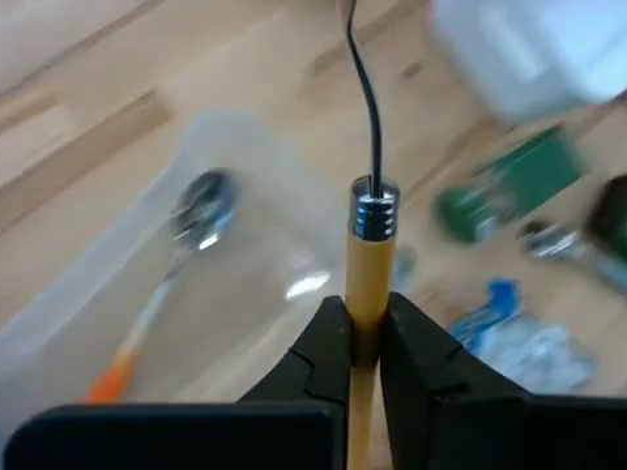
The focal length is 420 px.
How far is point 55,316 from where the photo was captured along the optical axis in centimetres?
25.9

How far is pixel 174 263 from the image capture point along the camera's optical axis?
0.903 ft

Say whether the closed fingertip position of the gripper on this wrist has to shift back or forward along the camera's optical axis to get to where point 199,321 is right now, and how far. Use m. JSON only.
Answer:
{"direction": "forward", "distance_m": 0.167}

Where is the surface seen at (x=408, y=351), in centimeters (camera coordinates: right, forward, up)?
(1.6, 7.3, -2.0)

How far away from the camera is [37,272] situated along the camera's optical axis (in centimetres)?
25.9

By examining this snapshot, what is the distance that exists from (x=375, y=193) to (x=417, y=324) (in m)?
0.03

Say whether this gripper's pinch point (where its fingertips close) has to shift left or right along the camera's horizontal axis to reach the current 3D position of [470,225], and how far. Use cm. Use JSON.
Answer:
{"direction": "right", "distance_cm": 9.2}

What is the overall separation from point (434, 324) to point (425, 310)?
0.23m

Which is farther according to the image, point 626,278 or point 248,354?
point 626,278

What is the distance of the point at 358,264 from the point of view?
86 millimetres

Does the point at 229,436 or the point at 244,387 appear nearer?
the point at 229,436

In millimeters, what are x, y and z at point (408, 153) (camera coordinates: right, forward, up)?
(71, 316, 61)

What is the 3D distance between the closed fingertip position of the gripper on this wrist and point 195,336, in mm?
193

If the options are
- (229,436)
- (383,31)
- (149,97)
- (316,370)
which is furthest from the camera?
(383,31)

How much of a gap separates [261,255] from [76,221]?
11.8 centimetres

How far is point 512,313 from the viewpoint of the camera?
28.4 centimetres

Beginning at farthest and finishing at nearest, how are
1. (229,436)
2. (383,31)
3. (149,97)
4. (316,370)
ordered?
(383,31)
(149,97)
(316,370)
(229,436)

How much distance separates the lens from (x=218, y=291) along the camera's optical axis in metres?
0.28

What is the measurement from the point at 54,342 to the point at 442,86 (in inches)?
12.67

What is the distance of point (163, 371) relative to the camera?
0.883 ft

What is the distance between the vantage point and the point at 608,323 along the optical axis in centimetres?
34.1

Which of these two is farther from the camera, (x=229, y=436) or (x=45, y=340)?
(x=45, y=340)

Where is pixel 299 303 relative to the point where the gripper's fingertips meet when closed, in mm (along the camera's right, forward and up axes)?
(-21, 181, -27)

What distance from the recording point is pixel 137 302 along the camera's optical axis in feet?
0.88

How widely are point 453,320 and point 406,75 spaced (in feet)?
0.62

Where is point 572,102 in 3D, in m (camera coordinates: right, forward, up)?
(0.166, 0.267, 0.085)

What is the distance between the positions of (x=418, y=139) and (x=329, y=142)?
0.07 metres
